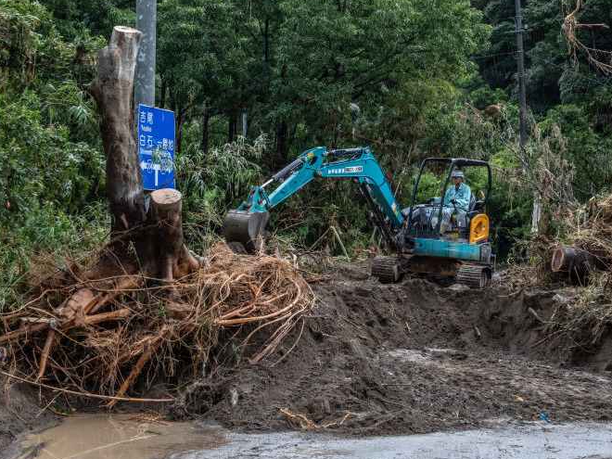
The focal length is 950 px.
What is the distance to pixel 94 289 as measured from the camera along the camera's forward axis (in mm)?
8166

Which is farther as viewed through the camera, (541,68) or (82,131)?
(541,68)

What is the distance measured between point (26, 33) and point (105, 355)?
316 centimetres

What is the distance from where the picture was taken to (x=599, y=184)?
26366mm

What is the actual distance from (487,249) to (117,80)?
7.67 metres

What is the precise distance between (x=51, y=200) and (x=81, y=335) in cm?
168

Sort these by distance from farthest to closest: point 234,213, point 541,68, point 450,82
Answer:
point 541,68
point 450,82
point 234,213

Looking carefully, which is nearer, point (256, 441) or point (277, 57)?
point (256, 441)

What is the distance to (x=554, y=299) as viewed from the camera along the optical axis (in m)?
12.2

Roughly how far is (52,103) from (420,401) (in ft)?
15.8

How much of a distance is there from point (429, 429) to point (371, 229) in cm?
1315

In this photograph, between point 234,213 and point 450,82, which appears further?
point 450,82

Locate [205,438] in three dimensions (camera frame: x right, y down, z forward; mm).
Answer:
(-721, 1510, 7115)

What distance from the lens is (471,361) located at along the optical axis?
35.2 feet

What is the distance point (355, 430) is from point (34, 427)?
2341 mm

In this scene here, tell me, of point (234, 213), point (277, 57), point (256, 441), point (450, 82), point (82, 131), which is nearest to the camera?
point (256, 441)

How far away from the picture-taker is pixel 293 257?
1243cm

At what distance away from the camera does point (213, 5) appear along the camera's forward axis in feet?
61.7

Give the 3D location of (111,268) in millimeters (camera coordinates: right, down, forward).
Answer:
(-1629, 323, 8262)

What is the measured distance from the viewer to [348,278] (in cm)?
1414

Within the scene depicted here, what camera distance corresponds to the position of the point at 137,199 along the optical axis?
7.85 meters

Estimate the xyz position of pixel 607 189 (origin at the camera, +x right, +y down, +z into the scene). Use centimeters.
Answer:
(831, -108, 2561)

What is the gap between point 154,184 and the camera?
7.84 metres
